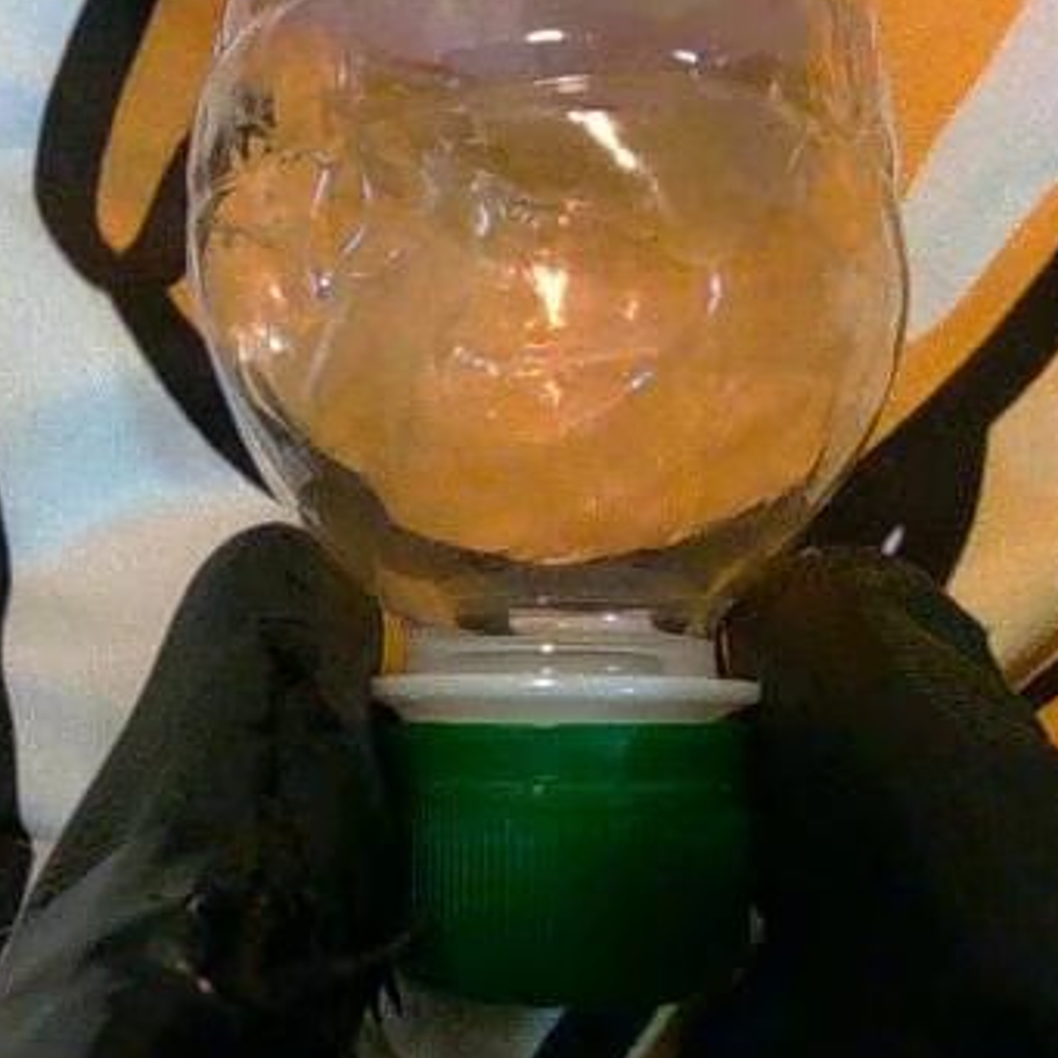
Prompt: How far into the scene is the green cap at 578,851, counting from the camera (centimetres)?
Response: Somewhere near 7.7 cm.

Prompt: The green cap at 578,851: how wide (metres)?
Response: Probably around 0.022 m.

